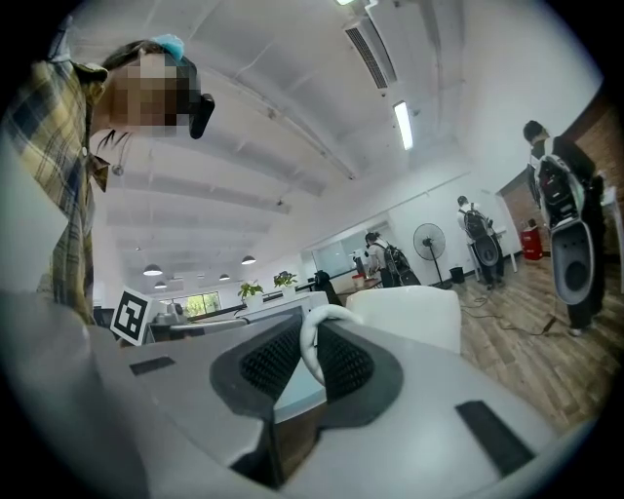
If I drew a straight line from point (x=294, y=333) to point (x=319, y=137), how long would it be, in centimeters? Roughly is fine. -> 298 centimeters.
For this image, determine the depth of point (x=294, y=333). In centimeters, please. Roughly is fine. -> 10 centimeters.
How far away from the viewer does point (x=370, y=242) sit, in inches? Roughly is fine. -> 84 inches.
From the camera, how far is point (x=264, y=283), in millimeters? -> 5630 millimeters.
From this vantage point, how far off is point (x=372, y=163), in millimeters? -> 3476 millimeters.
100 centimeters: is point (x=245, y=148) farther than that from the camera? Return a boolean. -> True
